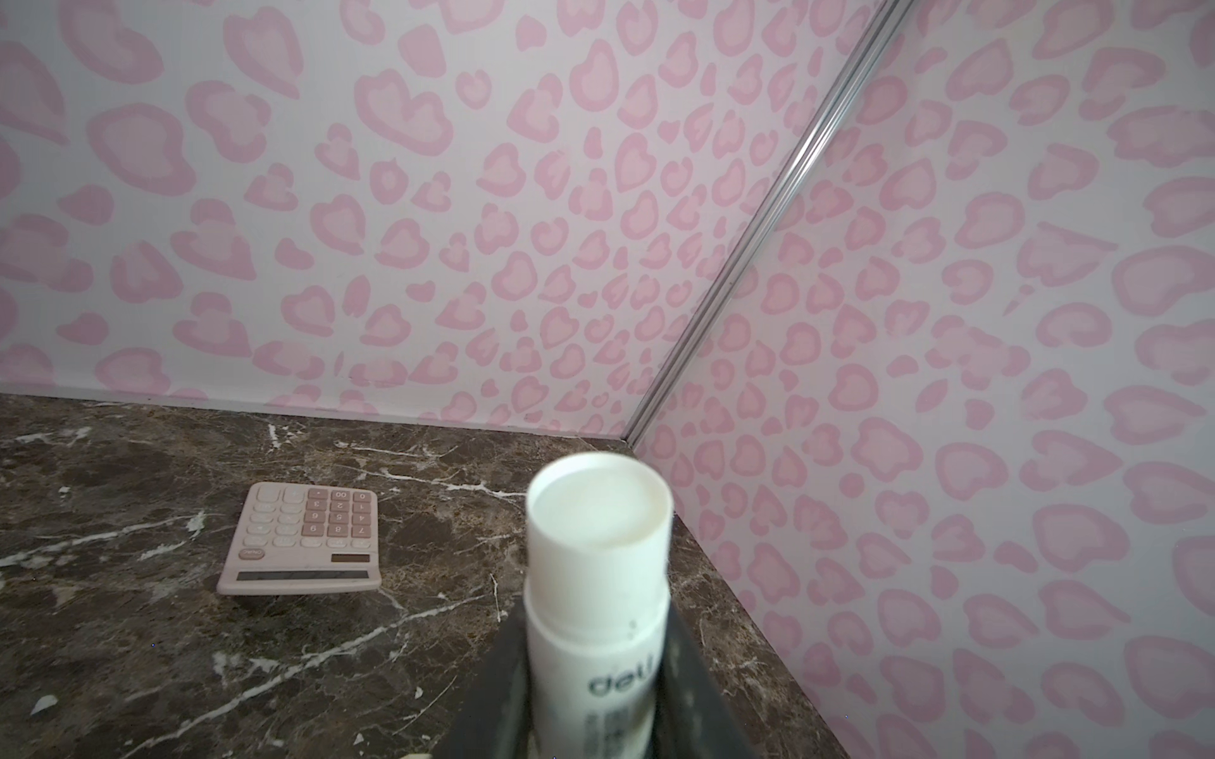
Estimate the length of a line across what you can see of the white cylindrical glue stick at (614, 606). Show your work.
Real size ≈ 2.3 cm
Edge pixels: (525, 604), (668, 608)
Size in pixels = √((668 - 525)² + (608 - 604)²) = 143 px
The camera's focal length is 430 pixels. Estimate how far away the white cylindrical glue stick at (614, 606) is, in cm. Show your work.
Distance = focal length × real size / size in pixels = 430 × 2.3 / 143 = 6.9 cm
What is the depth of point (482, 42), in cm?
47.0
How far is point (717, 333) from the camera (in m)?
0.86
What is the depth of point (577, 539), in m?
0.06
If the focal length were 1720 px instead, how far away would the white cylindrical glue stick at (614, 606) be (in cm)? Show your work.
Distance = focal length × real size / size in pixels = 1720 × 2.3 / 143 = 27.7 cm
